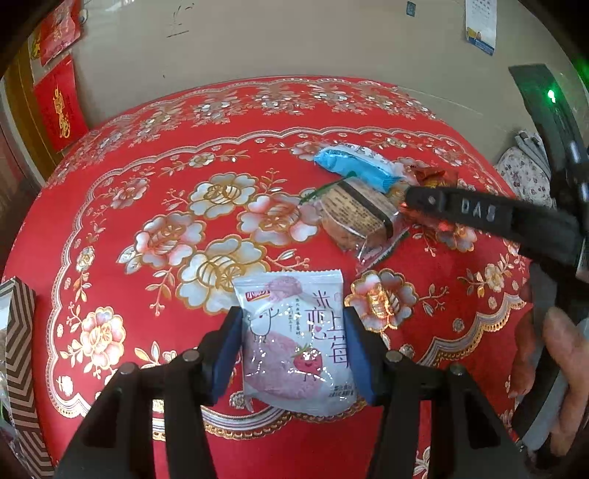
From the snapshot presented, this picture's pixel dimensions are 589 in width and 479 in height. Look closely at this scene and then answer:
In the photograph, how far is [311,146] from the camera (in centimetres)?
22.6

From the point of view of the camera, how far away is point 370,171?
0.172 metres

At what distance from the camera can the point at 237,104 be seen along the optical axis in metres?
0.300

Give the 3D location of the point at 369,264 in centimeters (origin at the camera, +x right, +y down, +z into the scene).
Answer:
(5.4, 0.7, 14.7)

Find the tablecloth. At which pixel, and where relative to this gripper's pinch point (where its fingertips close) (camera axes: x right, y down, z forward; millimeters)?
[155,184], offset (-138, -104, 61)

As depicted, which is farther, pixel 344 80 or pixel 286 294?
pixel 344 80

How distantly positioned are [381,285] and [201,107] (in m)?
0.382

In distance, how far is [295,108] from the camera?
0.289 metres

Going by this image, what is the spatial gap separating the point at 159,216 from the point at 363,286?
0.170m

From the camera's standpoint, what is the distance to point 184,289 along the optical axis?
13.5cm

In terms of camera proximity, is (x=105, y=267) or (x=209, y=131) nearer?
(x=105, y=267)

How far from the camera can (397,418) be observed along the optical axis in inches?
1.87

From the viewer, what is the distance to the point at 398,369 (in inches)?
2.72

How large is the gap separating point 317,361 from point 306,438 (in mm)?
49

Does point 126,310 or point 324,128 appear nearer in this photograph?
point 126,310

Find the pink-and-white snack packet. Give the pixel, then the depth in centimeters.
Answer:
(296,343), 10.1 centimeters

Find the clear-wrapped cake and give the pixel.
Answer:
(355,214)

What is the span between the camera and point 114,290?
13.0 cm

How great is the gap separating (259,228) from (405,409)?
14.3 cm

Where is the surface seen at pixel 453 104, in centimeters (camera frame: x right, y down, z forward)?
(54.8, -50.2, 48.4)

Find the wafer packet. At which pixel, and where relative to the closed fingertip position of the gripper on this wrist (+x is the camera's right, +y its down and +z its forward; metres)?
(355, 166), offset (0.055, -0.109, 0.046)
